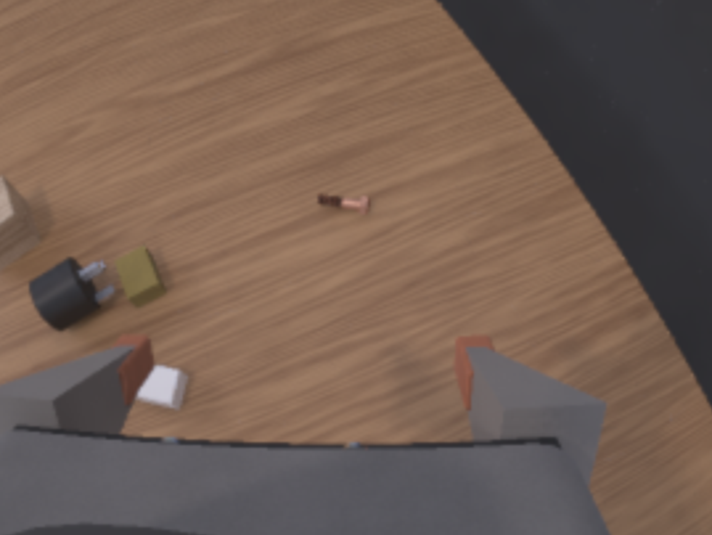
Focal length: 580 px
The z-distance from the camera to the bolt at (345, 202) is 40 centimetres.
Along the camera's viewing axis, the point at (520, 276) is 38 centimetres out.
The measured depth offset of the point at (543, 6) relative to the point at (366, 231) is 18 centimetres.
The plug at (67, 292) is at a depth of 35 centimetres.
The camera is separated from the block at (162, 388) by 34 centimetres.
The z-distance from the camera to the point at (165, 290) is 39 centimetres.
